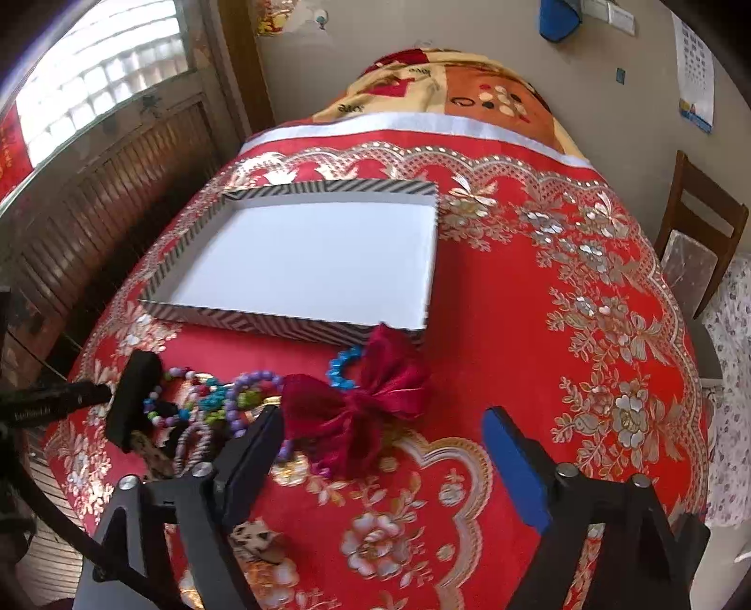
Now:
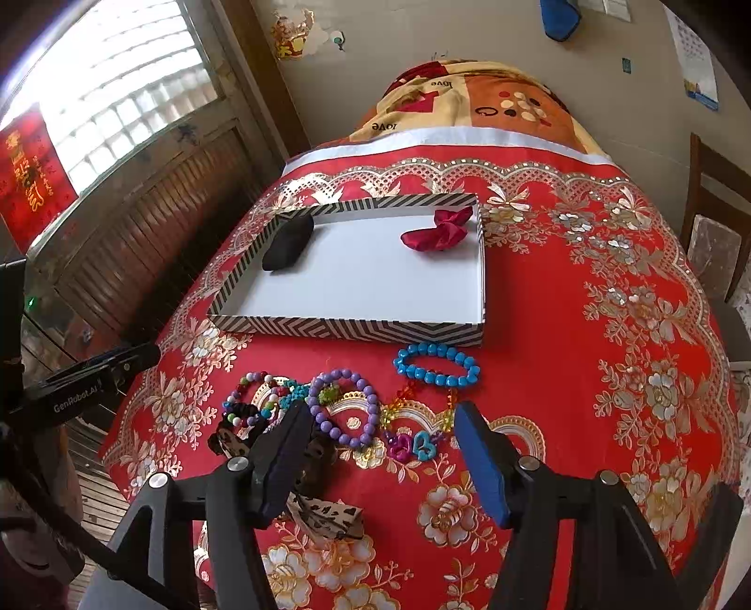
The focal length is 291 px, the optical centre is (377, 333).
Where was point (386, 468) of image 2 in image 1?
[307, 487]
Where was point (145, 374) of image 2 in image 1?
[83, 360]
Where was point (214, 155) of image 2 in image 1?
[175, 130]
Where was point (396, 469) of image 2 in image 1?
[317, 490]
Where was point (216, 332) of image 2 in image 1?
[149, 319]
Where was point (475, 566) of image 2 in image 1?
[407, 600]
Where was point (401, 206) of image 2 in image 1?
[353, 191]
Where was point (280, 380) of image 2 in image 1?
[203, 378]
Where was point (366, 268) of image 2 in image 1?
[306, 256]
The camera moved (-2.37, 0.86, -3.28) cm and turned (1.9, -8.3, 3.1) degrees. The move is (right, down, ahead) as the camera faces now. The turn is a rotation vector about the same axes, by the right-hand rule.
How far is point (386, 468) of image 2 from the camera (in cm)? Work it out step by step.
Same point in image 1: (307, 487)
Lens distortion: too large to triangulate
Estimated depth ≈ 21.1 cm
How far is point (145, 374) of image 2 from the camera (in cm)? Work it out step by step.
Same point in image 1: (83, 360)
Lens distortion: too large to triangulate
Estimated depth ≈ 35.7 cm
